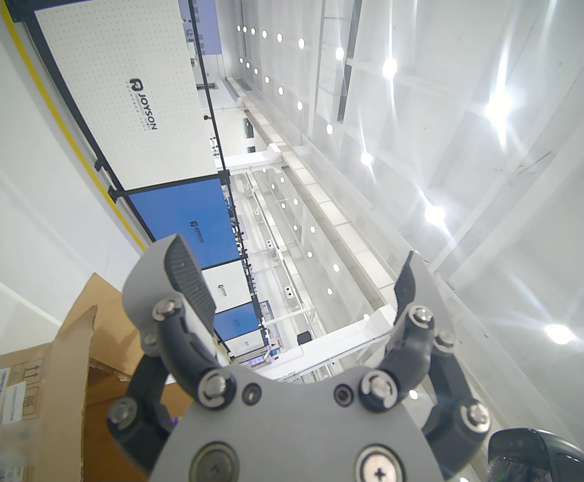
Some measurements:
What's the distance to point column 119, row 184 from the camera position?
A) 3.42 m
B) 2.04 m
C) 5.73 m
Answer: B
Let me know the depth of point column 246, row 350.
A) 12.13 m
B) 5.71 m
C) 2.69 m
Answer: B
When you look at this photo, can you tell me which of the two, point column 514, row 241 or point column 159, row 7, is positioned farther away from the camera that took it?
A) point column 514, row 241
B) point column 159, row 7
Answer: A
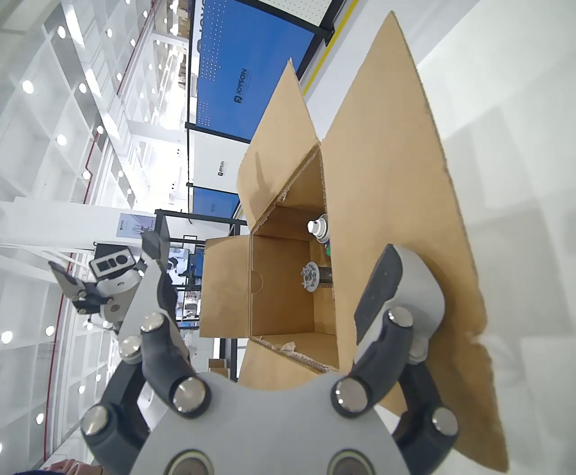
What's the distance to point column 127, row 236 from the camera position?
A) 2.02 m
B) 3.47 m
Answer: B
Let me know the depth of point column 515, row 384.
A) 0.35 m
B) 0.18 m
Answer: B
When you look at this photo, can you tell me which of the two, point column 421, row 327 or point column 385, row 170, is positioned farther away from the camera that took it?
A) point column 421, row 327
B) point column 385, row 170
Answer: B
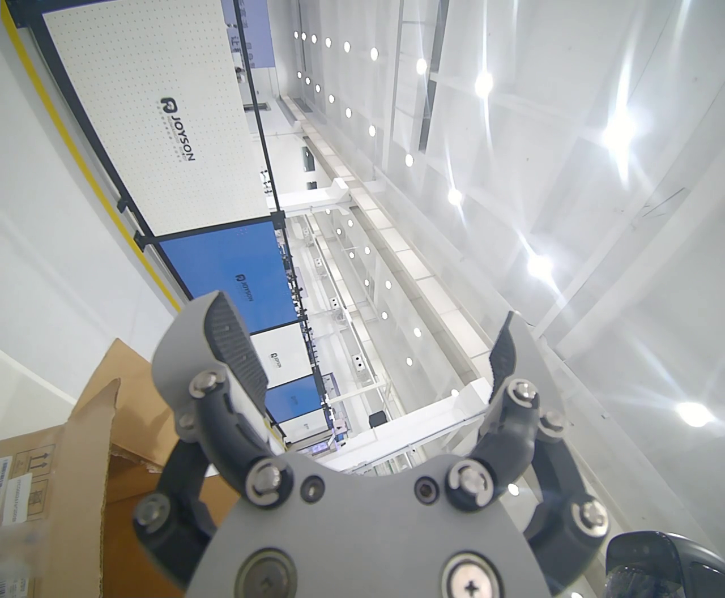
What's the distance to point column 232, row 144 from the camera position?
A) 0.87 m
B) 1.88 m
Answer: B
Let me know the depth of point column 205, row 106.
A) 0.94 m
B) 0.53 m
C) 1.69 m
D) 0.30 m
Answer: C
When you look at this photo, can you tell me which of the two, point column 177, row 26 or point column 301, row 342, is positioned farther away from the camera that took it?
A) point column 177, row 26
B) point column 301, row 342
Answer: B
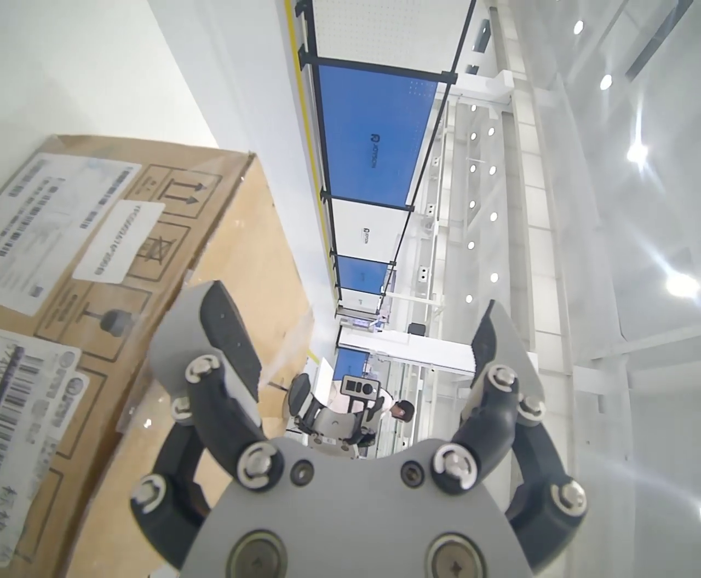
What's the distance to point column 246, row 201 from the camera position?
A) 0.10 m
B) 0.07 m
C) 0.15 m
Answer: C
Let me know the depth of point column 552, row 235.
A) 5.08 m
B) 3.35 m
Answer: A
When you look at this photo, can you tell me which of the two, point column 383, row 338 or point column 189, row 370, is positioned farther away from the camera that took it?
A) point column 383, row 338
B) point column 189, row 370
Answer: A
